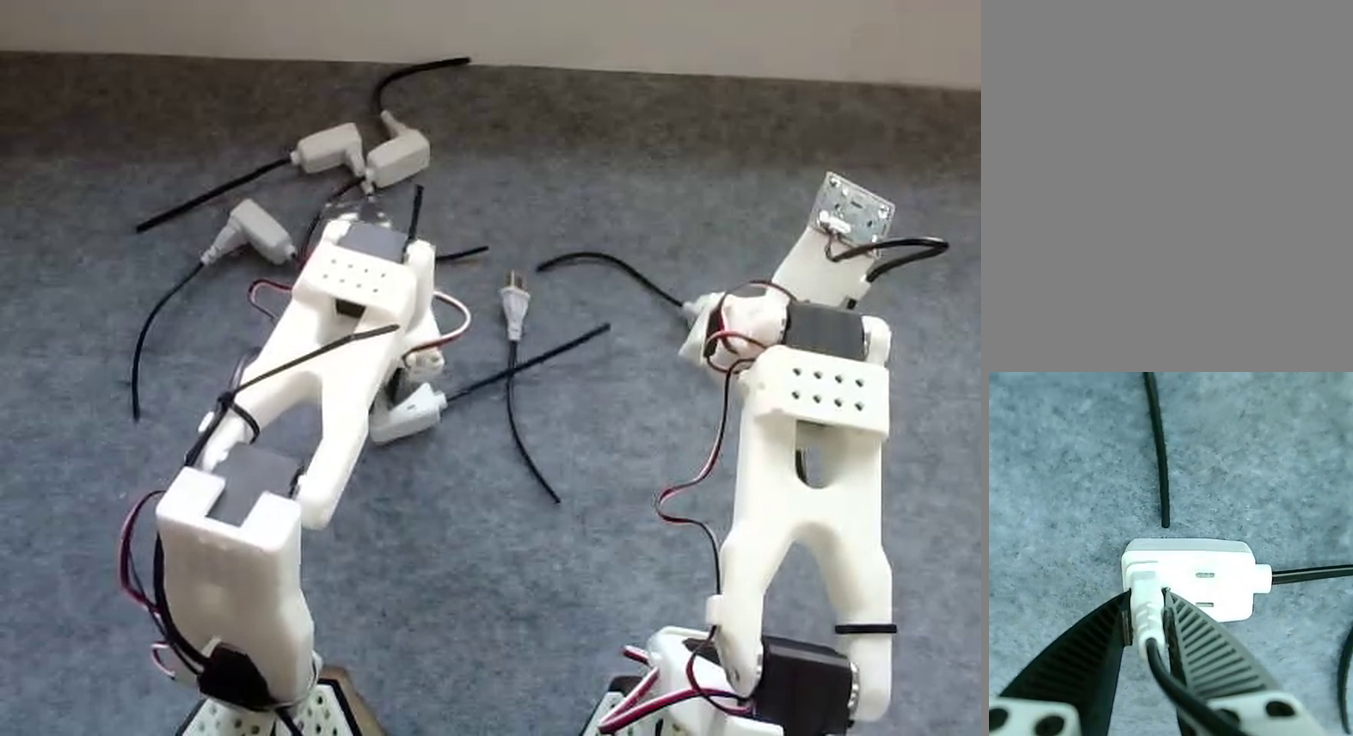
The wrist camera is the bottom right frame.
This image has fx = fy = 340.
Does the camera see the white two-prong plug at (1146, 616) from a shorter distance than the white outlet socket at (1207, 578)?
yes
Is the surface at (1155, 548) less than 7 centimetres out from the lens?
no
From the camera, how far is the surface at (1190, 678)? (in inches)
Its depth is about 3 inches.
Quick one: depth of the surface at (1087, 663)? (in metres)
Depth: 0.09 metres.
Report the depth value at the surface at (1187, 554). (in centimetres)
The depth is 15 centimetres.
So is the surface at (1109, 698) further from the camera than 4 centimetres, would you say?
yes
